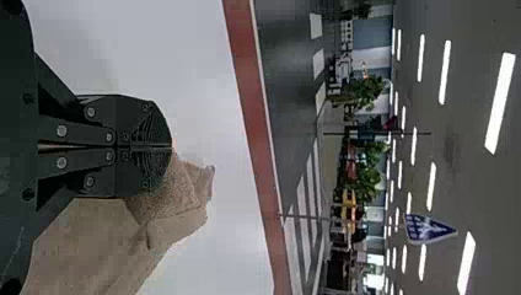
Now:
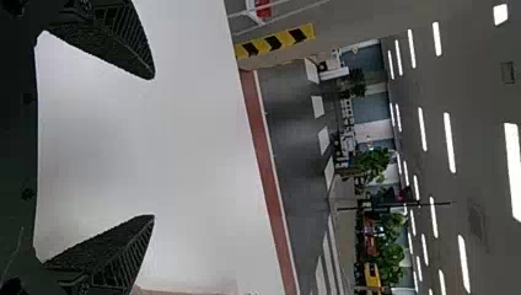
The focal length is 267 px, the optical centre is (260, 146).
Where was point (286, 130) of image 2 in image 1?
[279, 51]
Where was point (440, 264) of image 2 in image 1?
[411, 187]
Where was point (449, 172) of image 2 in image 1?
[437, 104]
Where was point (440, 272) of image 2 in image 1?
[409, 194]
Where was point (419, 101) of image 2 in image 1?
[423, 27]
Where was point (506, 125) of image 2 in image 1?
[505, 56]
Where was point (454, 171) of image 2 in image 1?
[442, 103]
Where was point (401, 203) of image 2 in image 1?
[386, 131]
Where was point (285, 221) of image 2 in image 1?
[272, 141]
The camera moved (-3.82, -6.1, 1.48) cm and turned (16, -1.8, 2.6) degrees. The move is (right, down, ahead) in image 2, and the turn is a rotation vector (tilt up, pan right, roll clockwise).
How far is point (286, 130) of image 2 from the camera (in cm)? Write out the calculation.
Match in image 1: (279, 51)
Lens distortion: small
With the camera's turn undone = (279, 51) rotated by (-16, 1.8, -2.6) degrees = (284, 128)
Disparity in x = 284 - 286 = -2 px, too small to triangulate
Estimated depth ≈ 398.9 cm
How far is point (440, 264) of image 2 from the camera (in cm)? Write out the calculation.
Match in image 1: (411, 187)
Lens distortion: small
With the camera's turn undone = (411, 187) rotated by (-16, 1.8, -2.6) degrees = (440, 262)
Disparity in y = 262 - 264 = -2 px, too small to triangulate
Estimated depth ≈ 771.6 cm
